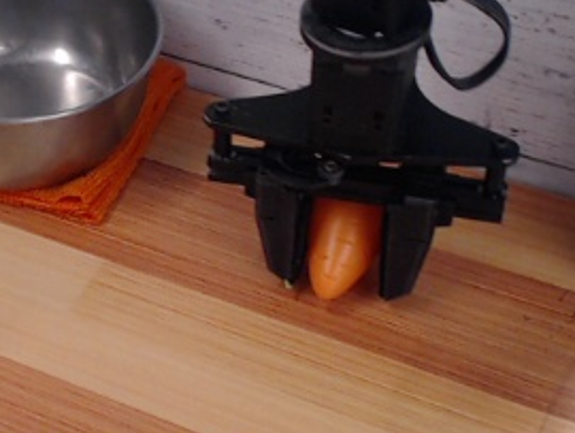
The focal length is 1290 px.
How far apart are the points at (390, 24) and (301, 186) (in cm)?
7.9
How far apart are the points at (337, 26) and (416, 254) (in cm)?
9.2
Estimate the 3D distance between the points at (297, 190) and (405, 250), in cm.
4.3
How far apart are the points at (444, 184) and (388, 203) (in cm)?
2.2
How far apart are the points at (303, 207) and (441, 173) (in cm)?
5.4
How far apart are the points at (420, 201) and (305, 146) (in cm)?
4.2
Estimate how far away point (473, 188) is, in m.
0.43
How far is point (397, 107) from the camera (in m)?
0.41
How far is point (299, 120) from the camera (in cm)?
43.7
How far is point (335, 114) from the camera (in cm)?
41.5
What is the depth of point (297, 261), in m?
0.47
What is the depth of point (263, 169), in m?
0.44
